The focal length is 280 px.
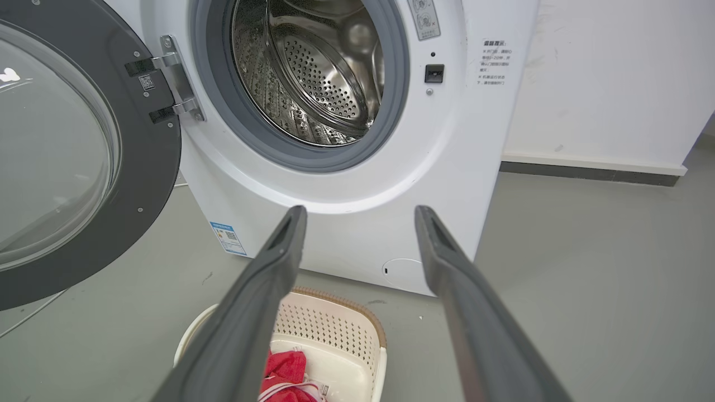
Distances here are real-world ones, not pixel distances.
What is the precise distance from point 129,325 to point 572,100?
1327mm

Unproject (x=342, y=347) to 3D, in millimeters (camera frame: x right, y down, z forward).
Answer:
(-25, 290, 530)

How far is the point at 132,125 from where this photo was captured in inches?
16.15

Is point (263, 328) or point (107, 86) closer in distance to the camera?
point (263, 328)

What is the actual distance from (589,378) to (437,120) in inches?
21.17

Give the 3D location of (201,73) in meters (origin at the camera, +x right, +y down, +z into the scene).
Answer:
(-0.250, -0.203, 0.446)

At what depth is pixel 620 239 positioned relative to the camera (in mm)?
702

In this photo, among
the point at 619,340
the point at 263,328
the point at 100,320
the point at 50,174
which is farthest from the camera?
the point at 100,320

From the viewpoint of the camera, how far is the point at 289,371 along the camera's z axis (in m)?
0.480

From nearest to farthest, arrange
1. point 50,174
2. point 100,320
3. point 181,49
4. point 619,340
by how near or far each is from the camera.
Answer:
point 50,174 → point 181,49 → point 619,340 → point 100,320

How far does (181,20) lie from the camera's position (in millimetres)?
404

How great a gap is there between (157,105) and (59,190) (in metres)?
0.181

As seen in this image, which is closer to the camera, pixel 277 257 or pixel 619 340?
pixel 277 257

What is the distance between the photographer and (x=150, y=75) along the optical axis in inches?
16.30

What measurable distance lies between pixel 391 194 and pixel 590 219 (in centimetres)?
68.7

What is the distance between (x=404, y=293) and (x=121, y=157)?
1.950 feet

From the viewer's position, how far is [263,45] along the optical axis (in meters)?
0.706

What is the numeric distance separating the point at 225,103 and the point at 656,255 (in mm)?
1038

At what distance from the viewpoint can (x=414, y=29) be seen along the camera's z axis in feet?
1.059

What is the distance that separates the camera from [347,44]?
2.326 ft

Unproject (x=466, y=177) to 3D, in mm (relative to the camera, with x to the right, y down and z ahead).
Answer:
(160, -29, 396)

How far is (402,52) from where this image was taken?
1.110 ft

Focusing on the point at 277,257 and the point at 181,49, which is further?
the point at 181,49
